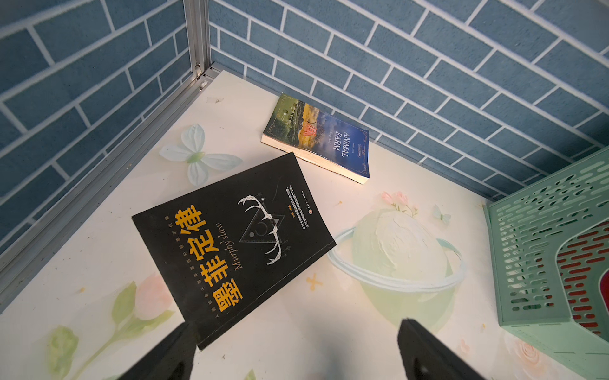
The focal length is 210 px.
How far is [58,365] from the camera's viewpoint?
0.196 m

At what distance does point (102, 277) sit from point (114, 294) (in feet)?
0.080

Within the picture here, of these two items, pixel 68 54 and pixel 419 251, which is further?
pixel 419 251

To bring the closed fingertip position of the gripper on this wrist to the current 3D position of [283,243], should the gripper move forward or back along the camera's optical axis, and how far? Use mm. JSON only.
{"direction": "forward", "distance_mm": 191}

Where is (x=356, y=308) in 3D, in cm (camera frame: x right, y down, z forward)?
(8.2, 13.9, 30.0)

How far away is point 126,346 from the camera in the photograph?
8.46 inches

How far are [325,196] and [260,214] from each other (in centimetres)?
14.2

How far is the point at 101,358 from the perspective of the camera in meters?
0.206

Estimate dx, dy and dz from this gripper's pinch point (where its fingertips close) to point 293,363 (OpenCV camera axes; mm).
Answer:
(-5, 124, 153)

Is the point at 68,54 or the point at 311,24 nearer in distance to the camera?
the point at 68,54

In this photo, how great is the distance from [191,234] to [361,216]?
0.271m

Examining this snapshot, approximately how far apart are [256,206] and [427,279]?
1.006 feet

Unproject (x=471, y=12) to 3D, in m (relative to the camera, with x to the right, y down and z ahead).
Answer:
(0.260, -0.268, 0.319)

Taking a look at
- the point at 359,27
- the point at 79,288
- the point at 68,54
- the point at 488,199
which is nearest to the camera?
the point at 79,288

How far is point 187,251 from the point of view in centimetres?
23.1

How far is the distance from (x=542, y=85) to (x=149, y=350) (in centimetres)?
66.7

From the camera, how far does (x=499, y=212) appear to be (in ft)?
1.523

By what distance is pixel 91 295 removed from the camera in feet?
0.740

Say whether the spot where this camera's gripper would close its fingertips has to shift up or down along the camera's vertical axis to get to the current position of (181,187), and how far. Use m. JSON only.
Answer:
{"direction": "up", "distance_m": 0.072}

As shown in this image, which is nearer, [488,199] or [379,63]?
[379,63]

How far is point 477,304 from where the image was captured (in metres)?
0.367

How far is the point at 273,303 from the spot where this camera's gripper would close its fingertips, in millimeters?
192

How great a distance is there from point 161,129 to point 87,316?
264 mm

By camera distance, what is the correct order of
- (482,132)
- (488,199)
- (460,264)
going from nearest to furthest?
1. (460,264)
2. (482,132)
3. (488,199)

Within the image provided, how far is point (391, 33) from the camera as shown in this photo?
0.364 meters

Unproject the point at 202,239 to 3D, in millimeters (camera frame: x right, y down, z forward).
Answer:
(-107, 38, 240)

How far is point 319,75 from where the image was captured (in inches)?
17.63
